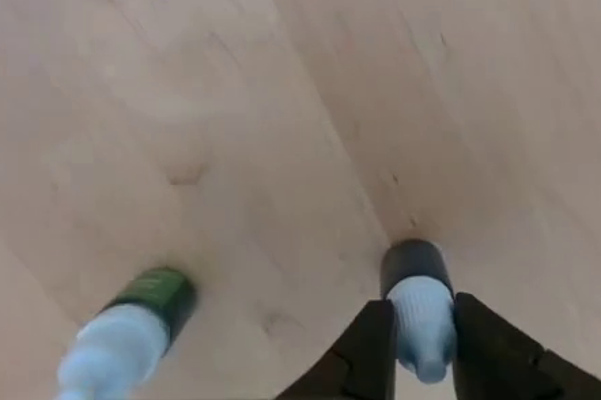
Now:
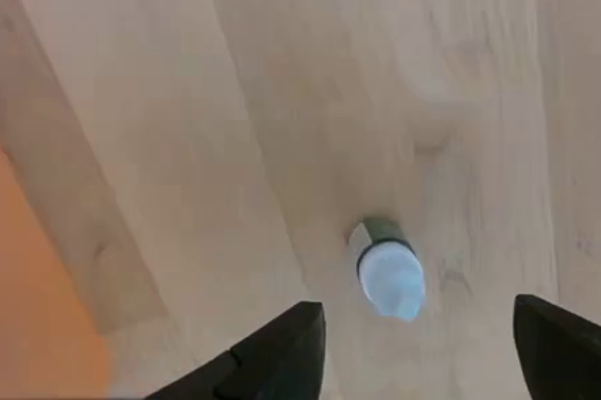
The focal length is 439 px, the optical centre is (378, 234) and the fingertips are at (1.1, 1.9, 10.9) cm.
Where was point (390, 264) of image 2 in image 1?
[111, 328]
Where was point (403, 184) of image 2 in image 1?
[172, 222]
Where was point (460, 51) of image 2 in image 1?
[181, 51]
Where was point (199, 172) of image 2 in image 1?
out of view
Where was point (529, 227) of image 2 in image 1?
[350, 240]
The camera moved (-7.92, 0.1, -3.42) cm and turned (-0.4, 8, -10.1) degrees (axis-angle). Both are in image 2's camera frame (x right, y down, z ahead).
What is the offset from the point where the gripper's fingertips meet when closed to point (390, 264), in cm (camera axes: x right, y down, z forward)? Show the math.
Match in image 1: (111, 328)
Lens distortion: small
Without the rotation = (111, 328) rotated by (0.4, -8, 10.1) degrees = (5, 276)
Parallax in x = 5 - 390 = -385 px
Pixels from centre = 5 - 378 = -373 px
Depth = (focal length · move right - pixels from centre · move ahead) / parallax = (439 · (-7.92) - (-373) · (-3.42)) / (-385) = (-3476.88 - 1275.66) / (-385) = -4752.54 / (-385) = 12.3 cm
Right of the camera = (x - centre x) · depth / focal length = (390 - 378) · 12.3 / 439 = 0.3 cm
Down from the camera = (y - centre y) · depth / focal length = (264 - 234) · 12.3 / 439 = 0.8 cm
Offset = (right, down, depth) - fingertips = (0.3, 0.8, 12.3) - (1.1, 1.9, 10.9) = (-0.8, -1.1, 1.4) cm
Between the fingers? no
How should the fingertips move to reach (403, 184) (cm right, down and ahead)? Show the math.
Match in image 1: (172, 222)
Lens distortion: small
Without the rotation = (172, 222) rotated by (0.4, -8, 10.1) degrees = (98, 173)
Parallax in x = 98 - 403 = -305 px
Pixels from centre = 98 - 378 = -280 px
Depth = (focal length · move right - pixels from centre · move ahead) / parallax = (439 · (-7.92) - (-280) · (-3.42)) / (-305) = (-3476.88 - 957.6) / (-305) = -4434.48 / (-305) = 14.5 cm
Right of the camera = (x - centre x) · depth / focal length = (403 - 378) · 14.5 / 439 = 0.8 cm
Down from the camera = (y - centre y) · depth / focal length = (184 - 234) · 14.5 / 439 = -1.7 cm
Offset = (right, down, depth) - fingertips = (0.8, -1.7, 14.5) - (1.1, 1.9, 10.9) = (-0.3, -3.6, 3.6) cm
Between the fingers? no
